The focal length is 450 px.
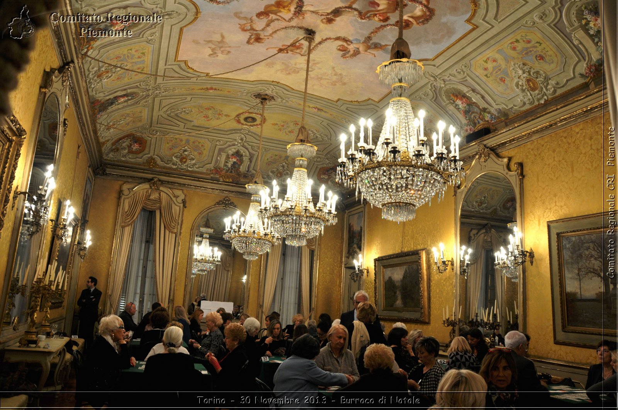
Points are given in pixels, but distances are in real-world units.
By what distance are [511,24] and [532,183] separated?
289 centimetres

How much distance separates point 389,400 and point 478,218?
6.53 m

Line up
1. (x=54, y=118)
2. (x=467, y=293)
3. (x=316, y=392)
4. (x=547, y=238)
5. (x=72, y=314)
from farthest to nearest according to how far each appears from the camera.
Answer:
(x=72, y=314) > (x=467, y=293) > (x=547, y=238) > (x=54, y=118) > (x=316, y=392)

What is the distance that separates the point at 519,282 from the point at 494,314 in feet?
2.88

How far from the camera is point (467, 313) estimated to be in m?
9.21

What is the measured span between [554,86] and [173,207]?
10698 millimetres

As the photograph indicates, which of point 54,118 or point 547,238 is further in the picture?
point 547,238

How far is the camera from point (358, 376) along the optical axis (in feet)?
16.1

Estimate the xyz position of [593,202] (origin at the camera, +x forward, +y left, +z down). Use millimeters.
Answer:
(6938, -4420, -36)

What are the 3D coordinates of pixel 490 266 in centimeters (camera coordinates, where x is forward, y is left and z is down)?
(891, -363, 123)

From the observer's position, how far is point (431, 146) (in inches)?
445

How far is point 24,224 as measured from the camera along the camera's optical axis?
5738 millimetres

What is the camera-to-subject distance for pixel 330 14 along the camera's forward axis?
745 centimetres

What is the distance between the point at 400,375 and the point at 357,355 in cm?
167

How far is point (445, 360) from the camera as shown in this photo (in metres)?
8.96

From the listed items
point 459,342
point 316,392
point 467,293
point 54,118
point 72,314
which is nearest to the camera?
point 316,392

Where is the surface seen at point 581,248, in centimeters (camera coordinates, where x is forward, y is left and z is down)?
(699, -426, 68)

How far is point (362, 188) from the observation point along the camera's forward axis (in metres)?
5.85

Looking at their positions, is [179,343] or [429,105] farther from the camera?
[429,105]

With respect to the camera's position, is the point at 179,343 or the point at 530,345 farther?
the point at 530,345

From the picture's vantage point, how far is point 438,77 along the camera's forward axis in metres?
9.00

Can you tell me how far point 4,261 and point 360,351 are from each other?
434cm

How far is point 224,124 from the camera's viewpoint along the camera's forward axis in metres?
12.5
